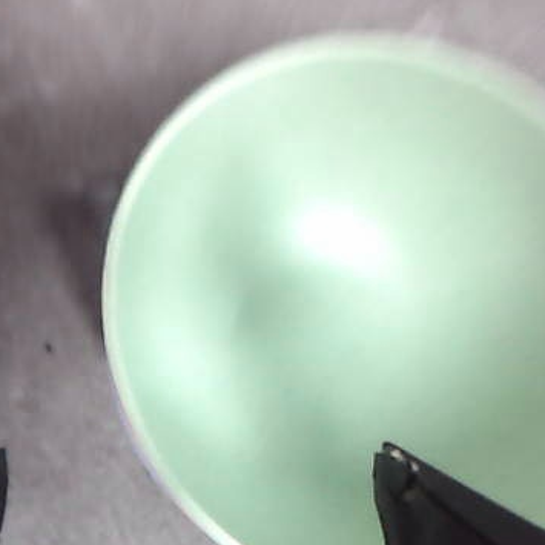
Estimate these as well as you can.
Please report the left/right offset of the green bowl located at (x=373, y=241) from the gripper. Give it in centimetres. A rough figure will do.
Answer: 7 cm to the right
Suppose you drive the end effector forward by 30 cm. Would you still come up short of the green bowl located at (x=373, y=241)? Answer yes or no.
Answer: no
